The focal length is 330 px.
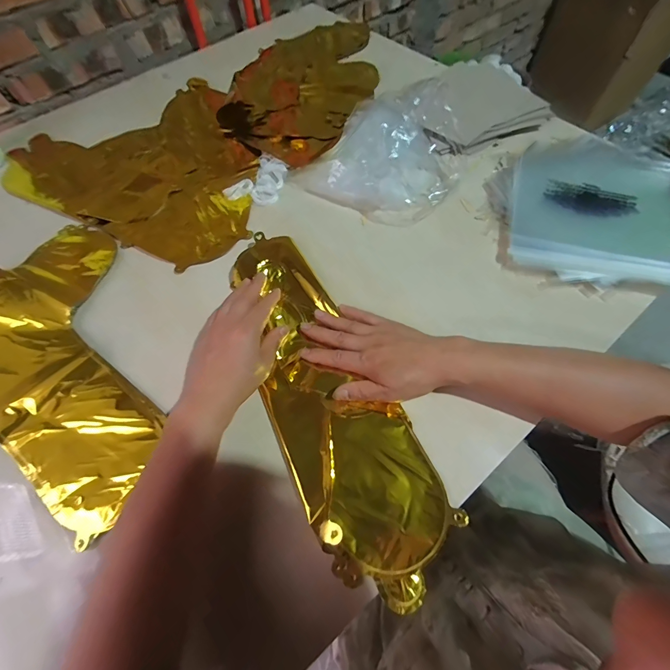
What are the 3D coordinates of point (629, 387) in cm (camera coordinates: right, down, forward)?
(26.7, 4.8, 30.1)

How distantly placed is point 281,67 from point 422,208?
50.1 cm

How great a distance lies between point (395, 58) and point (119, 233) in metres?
0.654

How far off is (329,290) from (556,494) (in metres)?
0.484

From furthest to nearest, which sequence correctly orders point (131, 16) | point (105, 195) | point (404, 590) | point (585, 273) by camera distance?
1. point (131, 16)
2. point (105, 195)
3. point (585, 273)
4. point (404, 590)

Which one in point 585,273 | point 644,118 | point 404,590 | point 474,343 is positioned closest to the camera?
point 404,590

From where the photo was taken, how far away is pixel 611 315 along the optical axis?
39.6 cm

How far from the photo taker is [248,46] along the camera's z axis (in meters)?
0.764

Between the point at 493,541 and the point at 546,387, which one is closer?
the point at 546,387

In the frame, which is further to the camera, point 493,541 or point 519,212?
point 519,212

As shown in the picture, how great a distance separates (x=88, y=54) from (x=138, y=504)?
3.056 ft

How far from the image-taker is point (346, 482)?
32.9 cm

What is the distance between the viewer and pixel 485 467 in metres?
0.328

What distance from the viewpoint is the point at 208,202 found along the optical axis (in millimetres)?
521

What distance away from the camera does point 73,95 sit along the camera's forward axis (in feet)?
2.417

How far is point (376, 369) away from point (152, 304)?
30.0cm

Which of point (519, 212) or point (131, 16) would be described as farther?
point (131, 16)

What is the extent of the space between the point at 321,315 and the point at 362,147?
0.277 metres

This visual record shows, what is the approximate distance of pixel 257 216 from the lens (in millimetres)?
500

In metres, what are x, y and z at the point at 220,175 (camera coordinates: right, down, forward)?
(-0.189, -0.263, 0.545)

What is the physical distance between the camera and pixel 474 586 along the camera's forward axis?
1.048ft

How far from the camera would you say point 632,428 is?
0.302 meters

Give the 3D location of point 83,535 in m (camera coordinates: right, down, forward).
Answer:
(-0.239, 0.191, 0.315)
